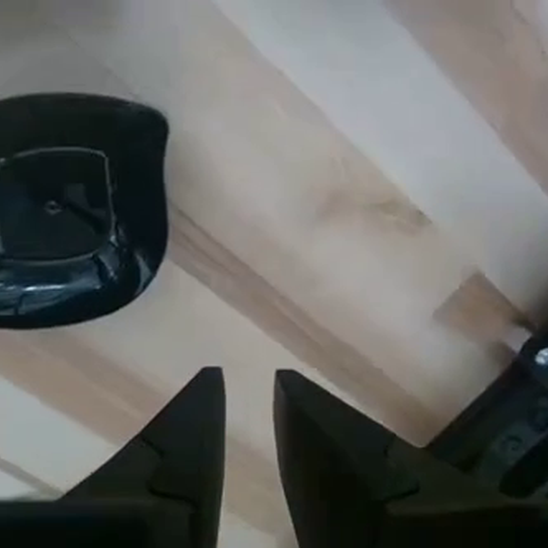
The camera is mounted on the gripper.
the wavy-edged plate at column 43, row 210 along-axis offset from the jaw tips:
10.1 cm
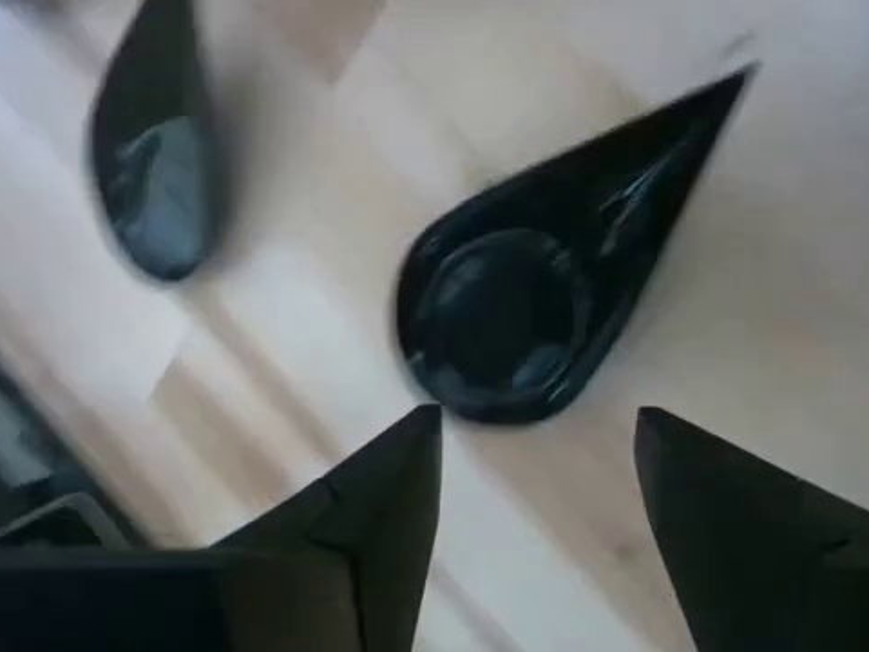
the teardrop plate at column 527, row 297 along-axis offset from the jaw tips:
2.7 cm
